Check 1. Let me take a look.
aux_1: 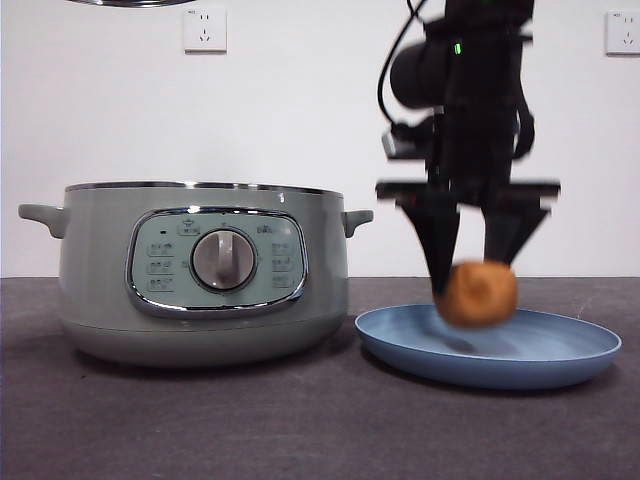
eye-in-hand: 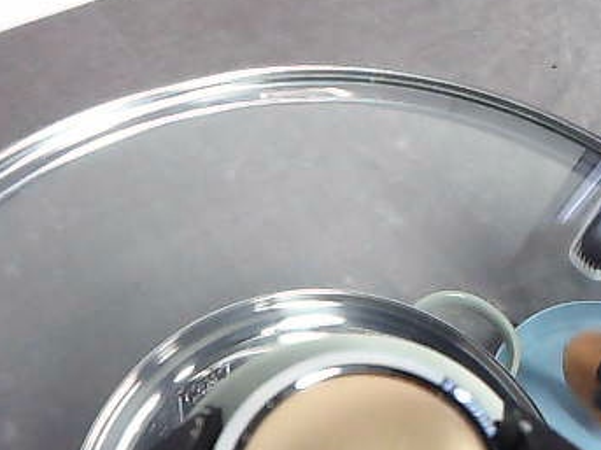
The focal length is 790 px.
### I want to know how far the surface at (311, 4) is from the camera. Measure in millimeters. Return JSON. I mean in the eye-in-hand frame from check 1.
{"result_mm": 797}

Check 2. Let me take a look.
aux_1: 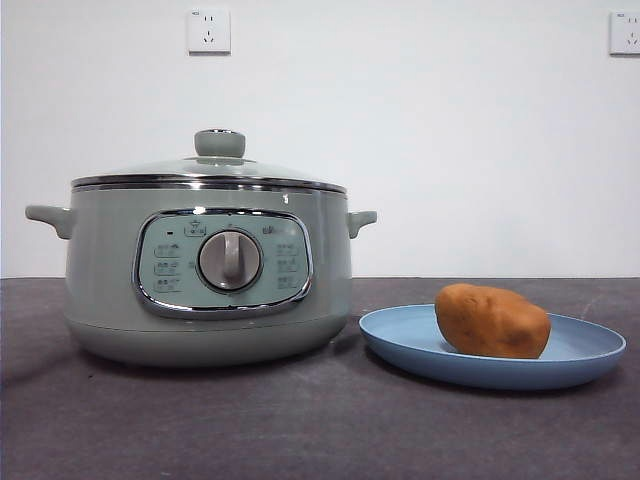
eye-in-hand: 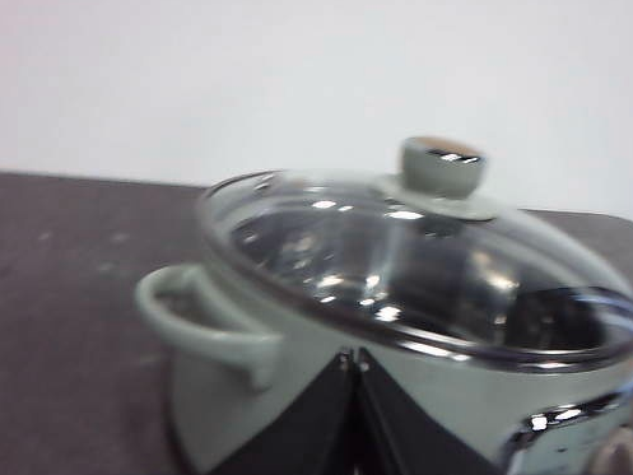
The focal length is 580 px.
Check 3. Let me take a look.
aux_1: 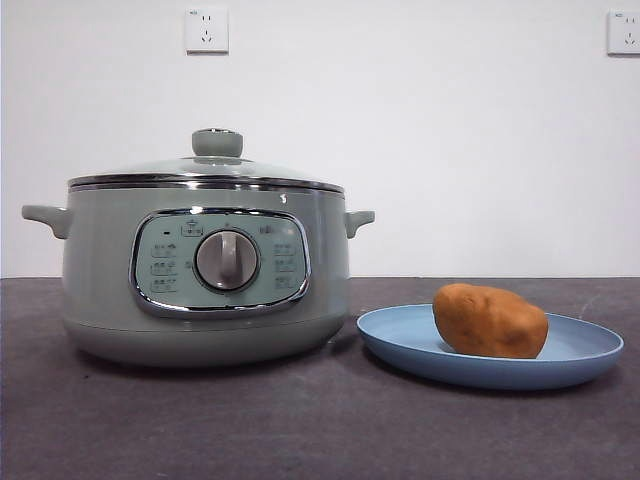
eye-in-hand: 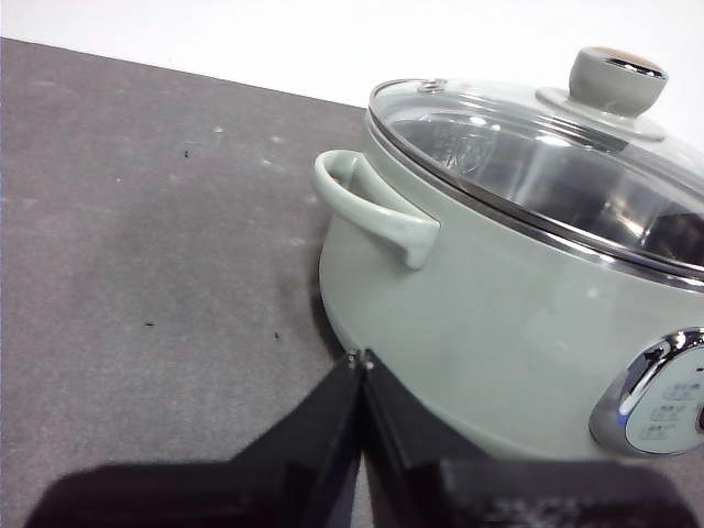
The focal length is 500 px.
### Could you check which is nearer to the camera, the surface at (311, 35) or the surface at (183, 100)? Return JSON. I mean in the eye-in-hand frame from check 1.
{"result": "surface at (183, 100)"}

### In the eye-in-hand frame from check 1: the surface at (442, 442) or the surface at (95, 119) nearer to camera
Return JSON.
{"result": "surface at (442, 442)"}

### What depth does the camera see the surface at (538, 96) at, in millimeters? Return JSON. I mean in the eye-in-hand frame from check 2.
{"result_mm": 960}

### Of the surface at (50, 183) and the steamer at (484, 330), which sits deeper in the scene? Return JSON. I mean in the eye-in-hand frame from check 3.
{"result": "surface at (50, 183)"}

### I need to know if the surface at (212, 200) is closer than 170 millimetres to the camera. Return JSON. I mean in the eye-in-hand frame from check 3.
{"result": false}

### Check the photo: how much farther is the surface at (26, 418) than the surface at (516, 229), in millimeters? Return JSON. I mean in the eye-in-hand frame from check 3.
{"result_mm": 31}

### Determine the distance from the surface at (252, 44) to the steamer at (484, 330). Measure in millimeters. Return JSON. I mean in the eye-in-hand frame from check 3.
{"result_mm": 641}

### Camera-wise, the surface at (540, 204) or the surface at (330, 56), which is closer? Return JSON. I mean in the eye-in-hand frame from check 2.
{"result": "surface at (330, 56)"}

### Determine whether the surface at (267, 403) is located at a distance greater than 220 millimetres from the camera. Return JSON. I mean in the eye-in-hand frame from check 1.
{"result": false}

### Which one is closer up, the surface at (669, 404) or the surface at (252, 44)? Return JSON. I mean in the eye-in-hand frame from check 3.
{"result": "surface at (669, 404)"}

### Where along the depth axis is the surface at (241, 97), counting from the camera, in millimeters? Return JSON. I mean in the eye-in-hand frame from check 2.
{"result_mm": 800}

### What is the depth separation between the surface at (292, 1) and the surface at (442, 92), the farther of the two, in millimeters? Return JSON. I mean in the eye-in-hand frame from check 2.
{"result_mm": 128}

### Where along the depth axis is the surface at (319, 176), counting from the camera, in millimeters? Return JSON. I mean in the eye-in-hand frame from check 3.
{"result_mm": 224}

